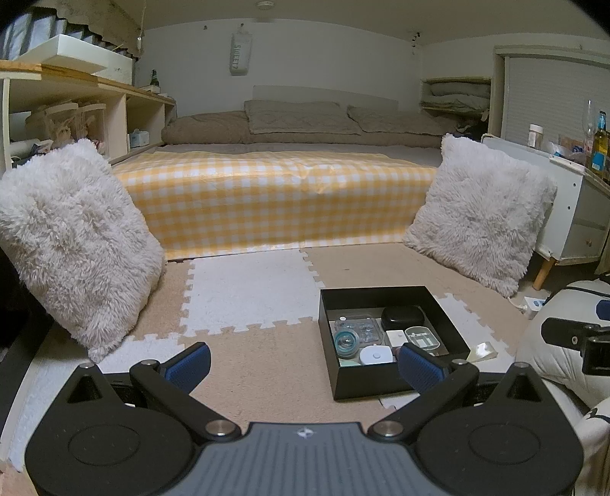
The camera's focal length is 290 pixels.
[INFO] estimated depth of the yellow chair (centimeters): Not in frame
